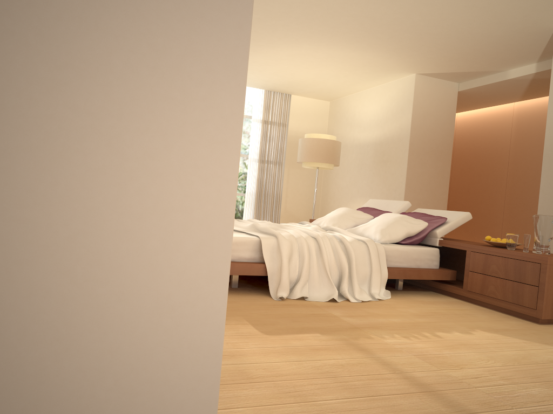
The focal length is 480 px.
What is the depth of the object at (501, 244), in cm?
447.4
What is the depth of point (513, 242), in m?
4.17
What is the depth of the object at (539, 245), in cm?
401.0
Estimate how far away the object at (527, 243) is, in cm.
407.6
